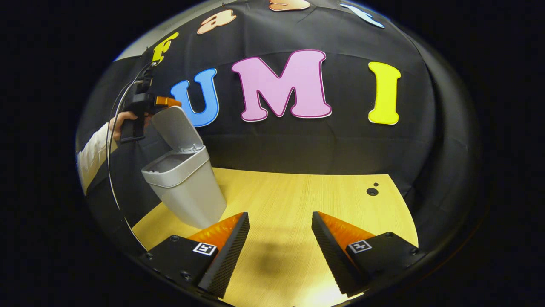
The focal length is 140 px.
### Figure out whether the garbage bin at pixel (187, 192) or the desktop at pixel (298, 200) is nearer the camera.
the garbage bin

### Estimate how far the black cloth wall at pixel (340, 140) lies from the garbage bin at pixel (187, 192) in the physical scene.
604 mm

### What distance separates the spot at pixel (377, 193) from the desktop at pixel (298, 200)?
376 mm

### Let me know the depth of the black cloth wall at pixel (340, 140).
524 mm

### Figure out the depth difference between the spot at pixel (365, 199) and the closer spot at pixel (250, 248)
118 mm

